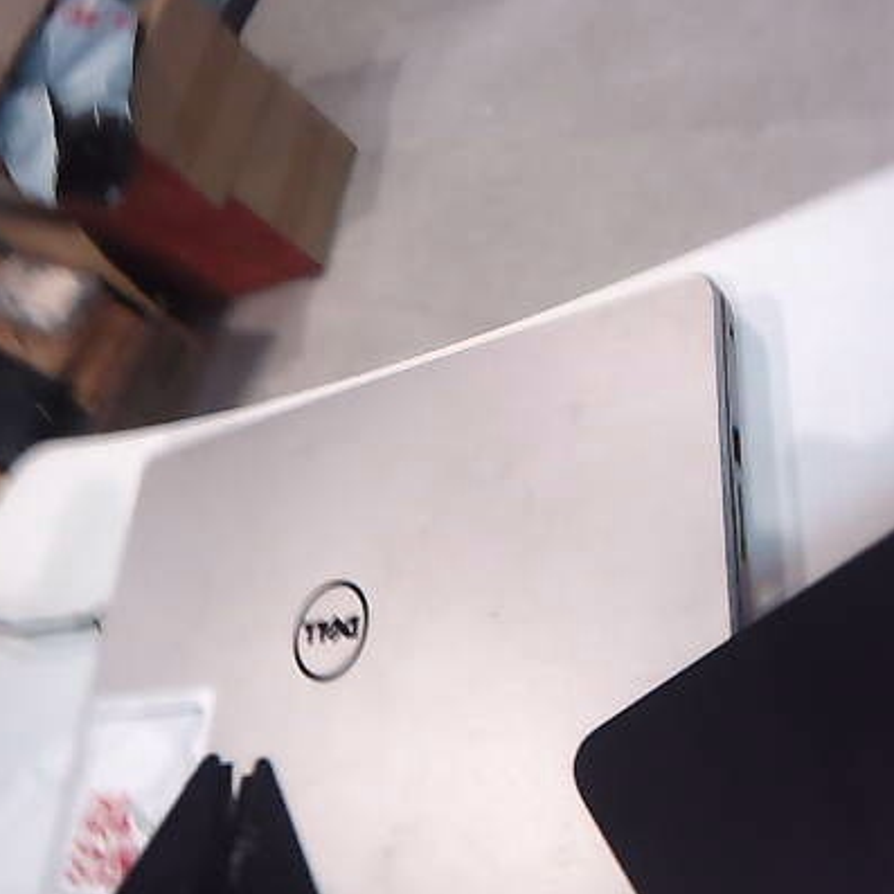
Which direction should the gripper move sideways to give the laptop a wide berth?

left

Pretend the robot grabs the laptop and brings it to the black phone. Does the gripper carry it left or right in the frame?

right

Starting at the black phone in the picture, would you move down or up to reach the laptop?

up

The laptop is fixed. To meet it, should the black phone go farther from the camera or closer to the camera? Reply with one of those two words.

farther

